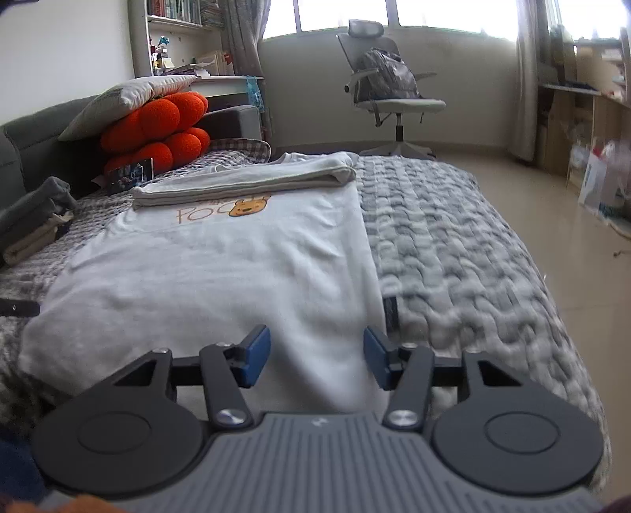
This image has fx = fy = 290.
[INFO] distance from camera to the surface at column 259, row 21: 170.7 cm
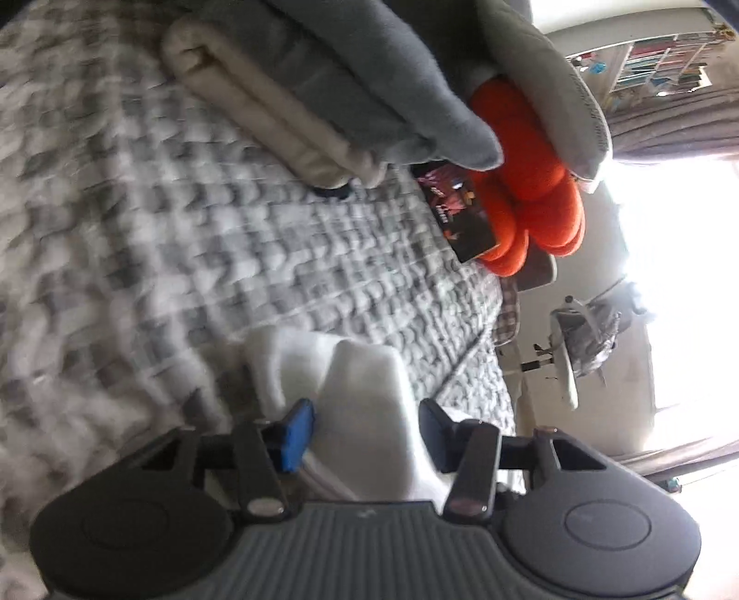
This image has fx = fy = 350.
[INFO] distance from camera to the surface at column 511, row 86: 43.9 cm
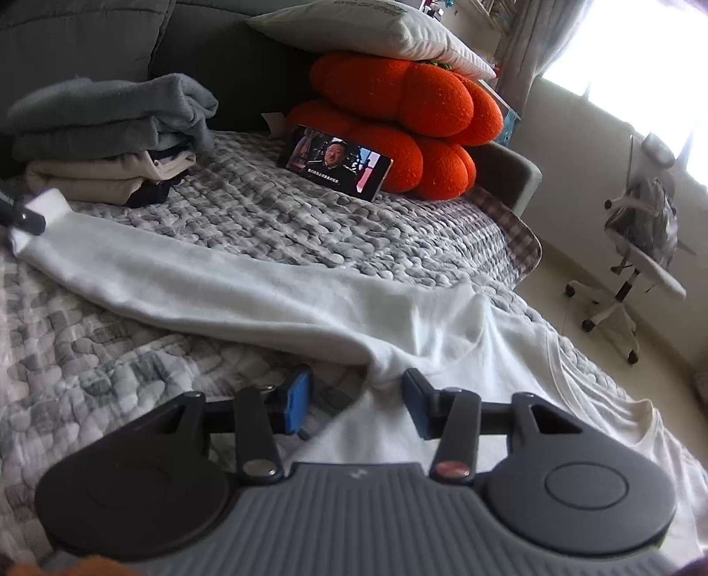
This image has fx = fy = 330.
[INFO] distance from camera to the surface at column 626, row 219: 116.8 cm
